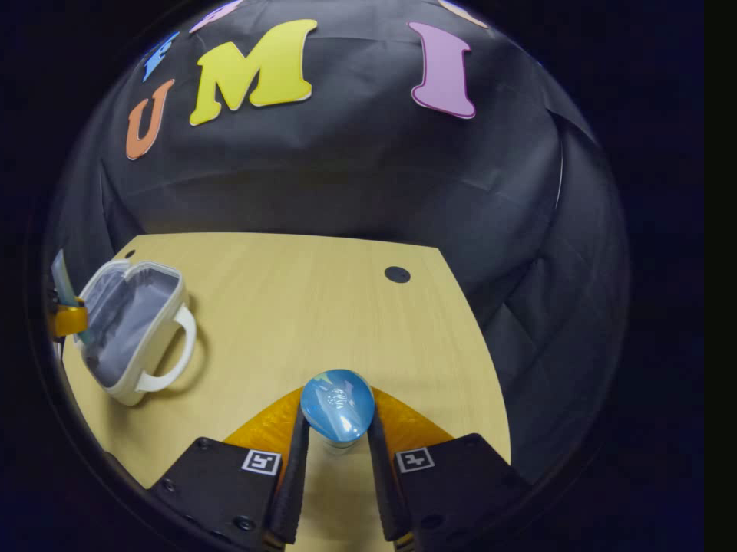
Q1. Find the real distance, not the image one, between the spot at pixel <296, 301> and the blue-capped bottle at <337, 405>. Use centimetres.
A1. 33.3 centimetres

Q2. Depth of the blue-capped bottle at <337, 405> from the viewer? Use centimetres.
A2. 10.2 centimetres

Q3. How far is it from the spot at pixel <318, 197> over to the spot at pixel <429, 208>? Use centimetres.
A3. 28.7 centimetres

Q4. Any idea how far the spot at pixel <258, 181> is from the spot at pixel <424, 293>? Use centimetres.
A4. 50.2 centimetres

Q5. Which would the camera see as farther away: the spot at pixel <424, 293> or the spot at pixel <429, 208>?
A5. The spot at pixel <429, 208>

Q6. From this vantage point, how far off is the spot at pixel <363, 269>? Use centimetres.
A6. 52.3 centimetres

